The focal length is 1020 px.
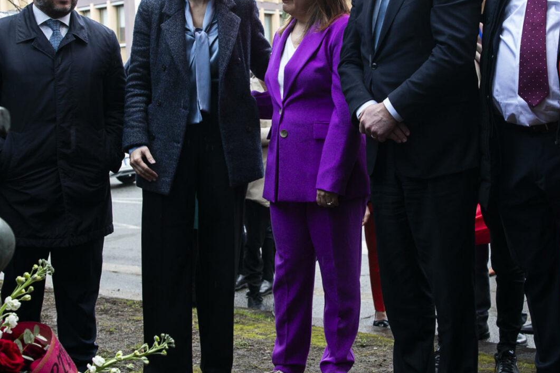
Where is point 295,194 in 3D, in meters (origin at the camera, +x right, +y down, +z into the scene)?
(0.07, 0.03, 4.50)

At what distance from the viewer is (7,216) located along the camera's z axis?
177 inches

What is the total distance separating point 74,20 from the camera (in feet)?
15.4

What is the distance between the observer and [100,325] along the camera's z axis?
631cm

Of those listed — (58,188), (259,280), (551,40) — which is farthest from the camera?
(259,280)

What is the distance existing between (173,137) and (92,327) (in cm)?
93

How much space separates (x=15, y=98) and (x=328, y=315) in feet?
5.47

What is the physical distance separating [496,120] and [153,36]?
1.69 meters

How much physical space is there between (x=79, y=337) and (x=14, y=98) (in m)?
1.10

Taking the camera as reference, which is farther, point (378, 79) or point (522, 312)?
point (522, 312)

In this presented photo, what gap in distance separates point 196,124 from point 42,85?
0.69 meters

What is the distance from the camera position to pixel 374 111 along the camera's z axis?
155 inches

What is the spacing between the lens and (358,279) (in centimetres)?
455

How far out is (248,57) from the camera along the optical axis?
186 inches

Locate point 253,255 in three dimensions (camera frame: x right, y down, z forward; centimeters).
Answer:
(-20, 54, 798)

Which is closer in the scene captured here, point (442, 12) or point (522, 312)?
point (442, 12)

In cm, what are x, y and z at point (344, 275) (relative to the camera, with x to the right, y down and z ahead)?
(29, 39, 452)

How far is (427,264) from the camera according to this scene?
4023 millimetres

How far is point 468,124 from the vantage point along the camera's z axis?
3.99 m

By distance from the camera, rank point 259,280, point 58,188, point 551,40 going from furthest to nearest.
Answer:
point 259,280 → point 58,188 → point 551,40

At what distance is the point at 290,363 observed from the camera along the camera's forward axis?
4.57 meters

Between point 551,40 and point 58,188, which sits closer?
point 551,40

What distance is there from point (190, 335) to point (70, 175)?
0.90 m
